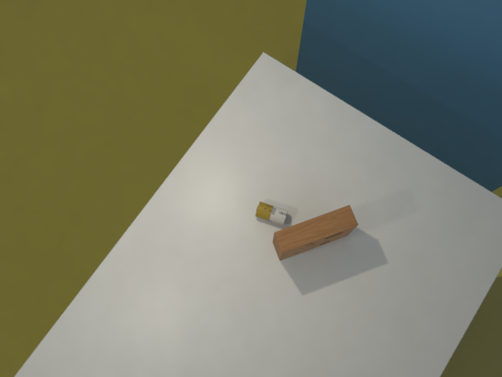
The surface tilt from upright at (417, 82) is 0 deg.
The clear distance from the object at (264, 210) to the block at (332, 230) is 2 centimeters.
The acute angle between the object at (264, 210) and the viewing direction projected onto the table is 69 deg.
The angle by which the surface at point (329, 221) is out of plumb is 90 deg.
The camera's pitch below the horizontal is 75 deg.
